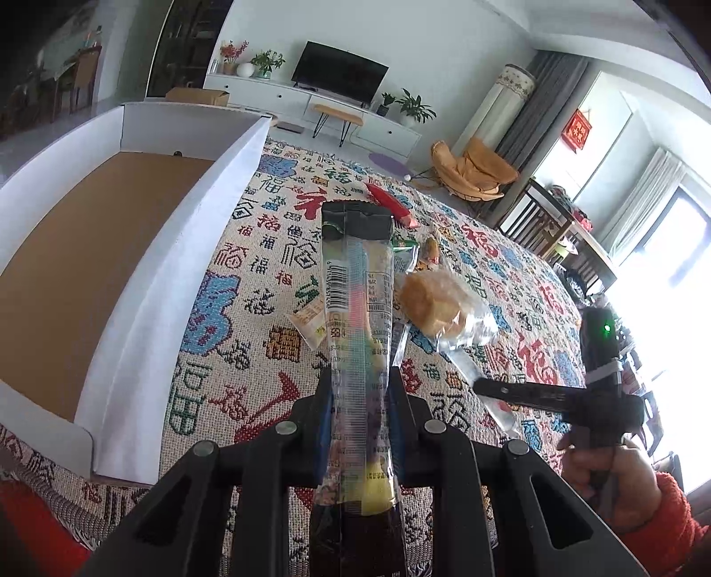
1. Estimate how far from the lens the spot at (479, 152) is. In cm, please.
217.4 centimetres.
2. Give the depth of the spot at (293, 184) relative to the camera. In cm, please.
43.2 centimetres.
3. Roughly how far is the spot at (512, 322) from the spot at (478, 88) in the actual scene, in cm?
304.5 centimetres.
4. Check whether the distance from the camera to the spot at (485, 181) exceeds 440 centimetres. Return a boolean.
False
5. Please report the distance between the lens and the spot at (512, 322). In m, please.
0.447 metres.
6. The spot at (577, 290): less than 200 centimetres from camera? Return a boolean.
True
